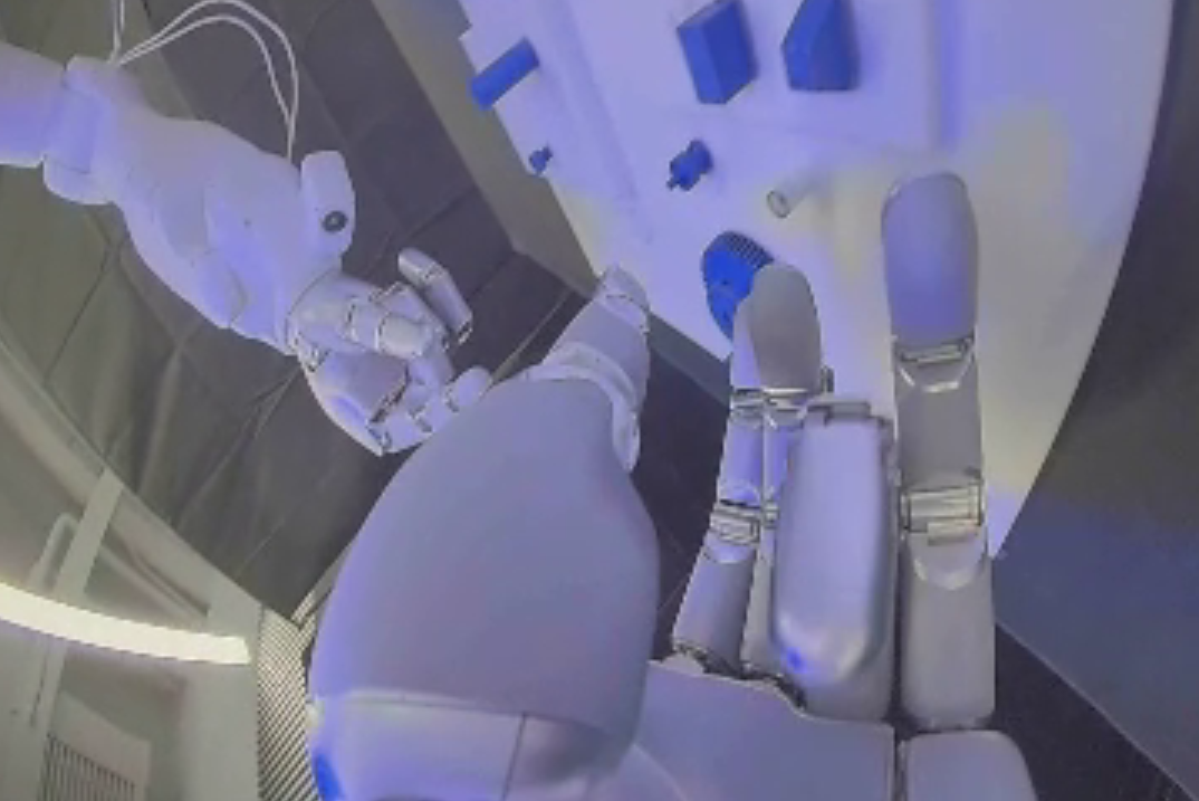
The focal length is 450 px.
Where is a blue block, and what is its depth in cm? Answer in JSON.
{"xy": [715, 45], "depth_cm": 11.5}
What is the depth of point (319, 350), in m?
0.256
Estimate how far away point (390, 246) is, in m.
1.037
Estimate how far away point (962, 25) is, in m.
0.075
